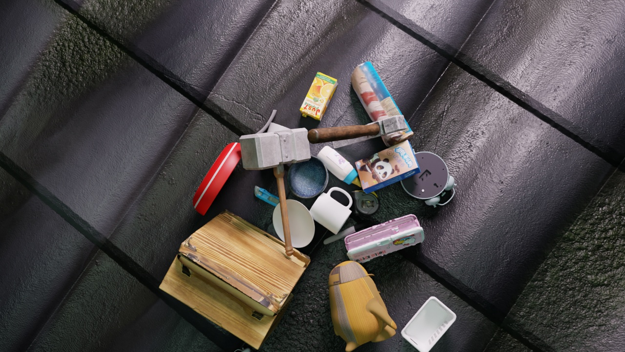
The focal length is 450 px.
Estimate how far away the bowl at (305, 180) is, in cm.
119.9
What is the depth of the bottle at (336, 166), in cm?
119.8
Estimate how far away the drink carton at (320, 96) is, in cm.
122.6
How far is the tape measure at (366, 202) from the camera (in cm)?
118.8
